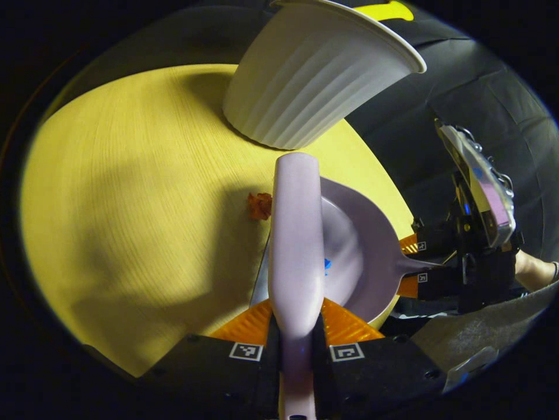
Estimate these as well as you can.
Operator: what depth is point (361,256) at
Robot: roughly 22.7 centimeters
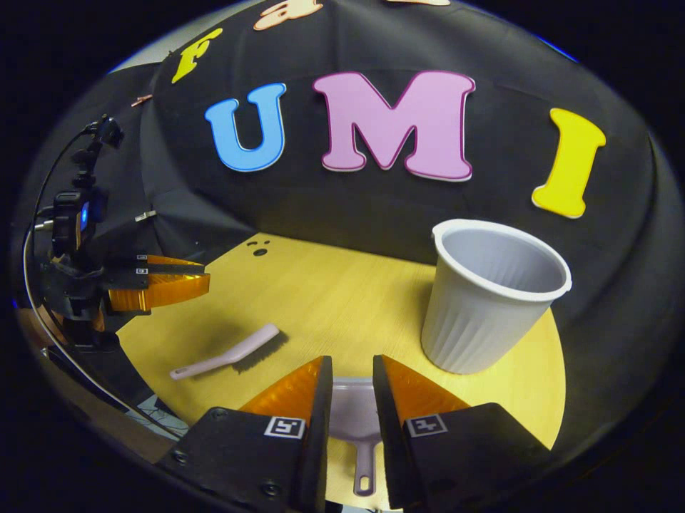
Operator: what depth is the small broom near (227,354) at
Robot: roughly 34.3 centimeters
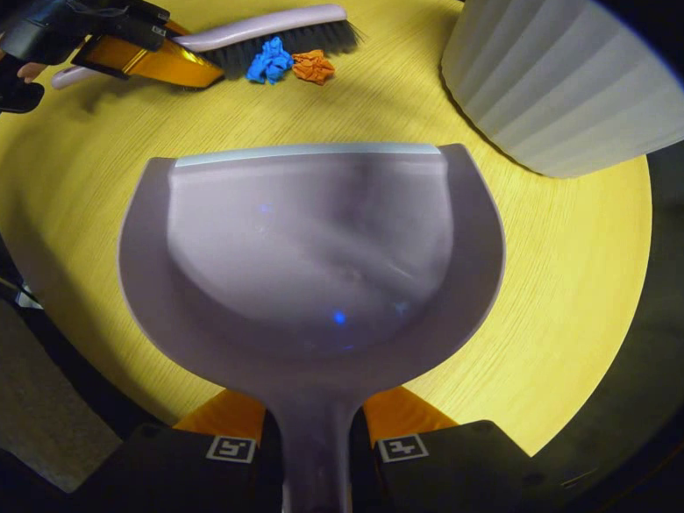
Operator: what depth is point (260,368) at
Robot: roughly 12.4 centimeters
